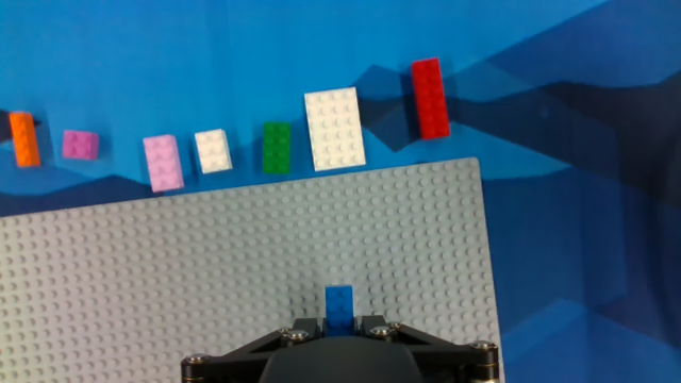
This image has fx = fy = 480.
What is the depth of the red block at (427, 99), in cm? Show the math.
Physical size ≈ 1.5 cm
Endpoints: (416, 101), (444, 97)
Size in the image = sqrt((444 - 416)^2 + (101 - 97)^2) = 28 px
Depth = focal length * physical size / size in the image = 480 * 1.5 / 28 = 25.7 cm
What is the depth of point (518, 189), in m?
0.27
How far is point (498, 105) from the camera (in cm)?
26.4
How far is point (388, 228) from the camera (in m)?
0.26
